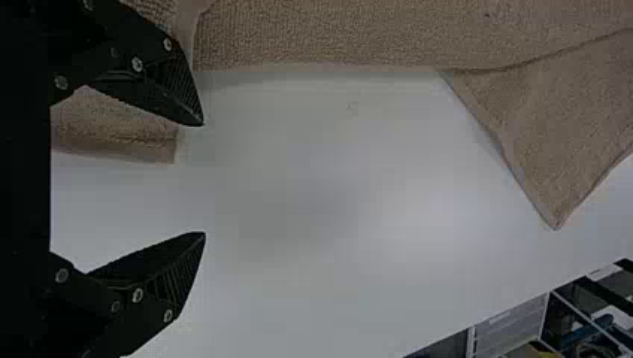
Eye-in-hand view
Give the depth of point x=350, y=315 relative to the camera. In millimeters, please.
about 314 millimeters

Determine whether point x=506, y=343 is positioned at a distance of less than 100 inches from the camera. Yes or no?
yes

